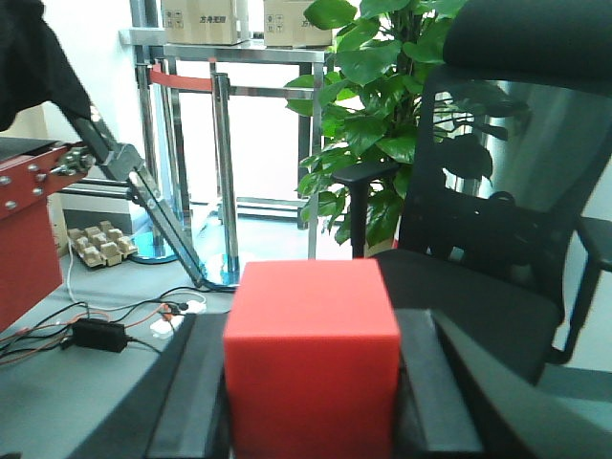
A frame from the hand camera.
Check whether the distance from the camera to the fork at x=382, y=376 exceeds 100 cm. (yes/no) Not in view.
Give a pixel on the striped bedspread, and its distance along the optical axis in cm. Not in the image.
